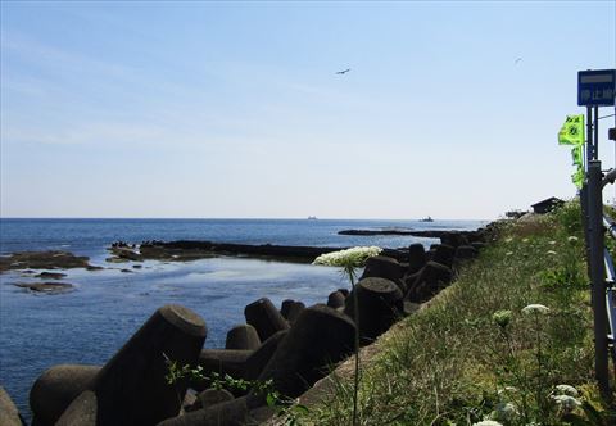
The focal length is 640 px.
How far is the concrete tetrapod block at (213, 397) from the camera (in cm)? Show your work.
Opposite edges: (197, 401), (229, 392)
Real span ≈ 34.5 cm
Span in the image = √((229 − 197)² + (401 − 392)²) = 33 px
Distance from the camera = focal length × real span / span in the image = 640 × 34.5 / 33 = 669.1 cm
